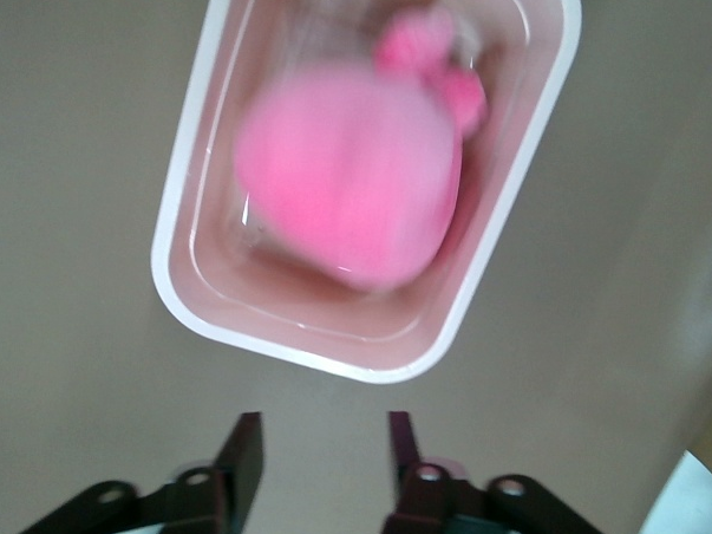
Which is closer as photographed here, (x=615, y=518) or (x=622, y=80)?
(x=622, y=80)

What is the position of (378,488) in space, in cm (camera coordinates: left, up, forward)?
(-2.8, -27.6, 56.6)

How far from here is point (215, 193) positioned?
15.67 inches

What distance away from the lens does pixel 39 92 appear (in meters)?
0.420

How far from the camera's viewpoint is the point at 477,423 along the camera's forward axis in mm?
549

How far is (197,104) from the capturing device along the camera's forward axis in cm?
30.1

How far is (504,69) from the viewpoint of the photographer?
14.89 inches

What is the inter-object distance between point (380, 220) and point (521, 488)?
0.759 feet

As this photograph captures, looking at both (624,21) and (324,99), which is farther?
(624,21)

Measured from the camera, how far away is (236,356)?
0.504 metres

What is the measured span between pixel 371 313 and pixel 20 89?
0.386 meters

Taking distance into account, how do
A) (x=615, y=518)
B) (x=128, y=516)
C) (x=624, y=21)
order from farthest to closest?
(x=615, y=518), (x=624, y=21), (x=128, y=516)

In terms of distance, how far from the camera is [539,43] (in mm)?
326

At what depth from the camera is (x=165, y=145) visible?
1.442ft

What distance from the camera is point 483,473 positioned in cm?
56.9

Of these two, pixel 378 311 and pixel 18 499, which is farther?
pixel 18 499

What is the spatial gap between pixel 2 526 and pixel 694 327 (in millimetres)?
859

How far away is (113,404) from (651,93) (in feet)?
2.165

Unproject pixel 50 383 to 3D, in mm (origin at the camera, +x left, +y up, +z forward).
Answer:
(339, -129, 500)

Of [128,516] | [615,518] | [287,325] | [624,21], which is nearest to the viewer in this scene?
[128,516]

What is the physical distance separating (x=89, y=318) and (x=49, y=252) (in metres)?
0.078

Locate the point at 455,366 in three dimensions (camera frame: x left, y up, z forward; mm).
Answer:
(-114, -115, 526)

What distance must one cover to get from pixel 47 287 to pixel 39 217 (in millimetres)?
73
